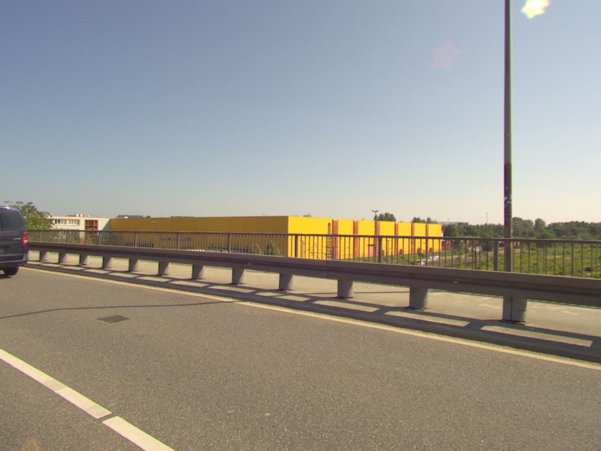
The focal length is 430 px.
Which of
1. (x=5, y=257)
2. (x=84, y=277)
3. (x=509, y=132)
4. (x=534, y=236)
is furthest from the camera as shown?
(x=84, y=277)

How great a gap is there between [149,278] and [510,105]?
862 cm

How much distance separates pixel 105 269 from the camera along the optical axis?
39.3 ft

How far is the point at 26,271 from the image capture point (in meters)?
9.66

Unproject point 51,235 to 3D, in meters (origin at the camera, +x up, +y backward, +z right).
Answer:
(-0.23, -10.26, -6.08)

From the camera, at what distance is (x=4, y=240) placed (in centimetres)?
926

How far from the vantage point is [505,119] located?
27.9 feet

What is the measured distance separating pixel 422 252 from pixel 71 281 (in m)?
8.28

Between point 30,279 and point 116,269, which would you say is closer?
point 30,279

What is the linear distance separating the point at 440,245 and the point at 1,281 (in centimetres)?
1046

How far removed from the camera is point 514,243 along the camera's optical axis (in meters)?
8.20

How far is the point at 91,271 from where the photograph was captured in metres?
11.7

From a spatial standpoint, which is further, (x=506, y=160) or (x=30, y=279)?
(x=30, y=279)

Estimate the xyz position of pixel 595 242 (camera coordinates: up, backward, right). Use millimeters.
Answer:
(-265, -7391, 4955)

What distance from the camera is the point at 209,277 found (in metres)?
9.97

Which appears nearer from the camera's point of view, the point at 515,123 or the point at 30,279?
the point at 515,123

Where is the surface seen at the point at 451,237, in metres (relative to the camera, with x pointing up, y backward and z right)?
(-0.24, -8.89, 3.08)

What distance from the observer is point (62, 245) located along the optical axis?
12.9 m

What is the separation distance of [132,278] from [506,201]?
27.6 feet

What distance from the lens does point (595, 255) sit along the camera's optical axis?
24.2ft

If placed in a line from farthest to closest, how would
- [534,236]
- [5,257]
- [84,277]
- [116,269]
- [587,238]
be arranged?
[116,269] → [84,277] → [5,257] → [534,236] → [587,238]

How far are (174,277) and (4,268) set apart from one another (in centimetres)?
362

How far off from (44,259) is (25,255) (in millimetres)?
444
